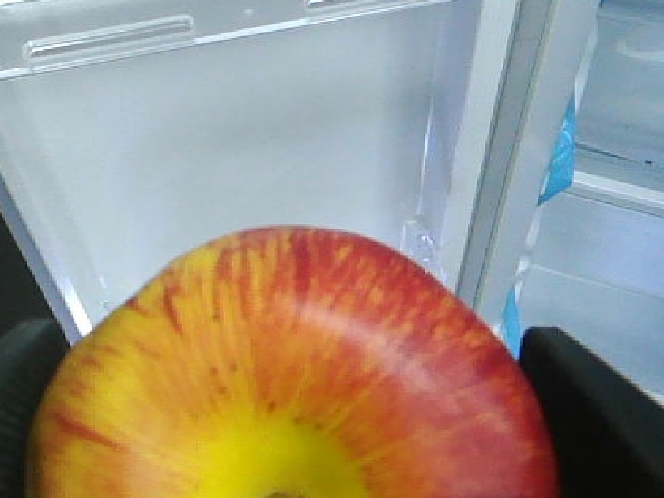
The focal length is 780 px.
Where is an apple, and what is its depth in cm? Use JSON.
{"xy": [291, 416], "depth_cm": 9.1}
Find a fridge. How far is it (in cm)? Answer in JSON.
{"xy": [495, 52], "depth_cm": 50.0}
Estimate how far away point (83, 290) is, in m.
0.578
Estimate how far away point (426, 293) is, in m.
0.101
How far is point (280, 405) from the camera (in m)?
0.091
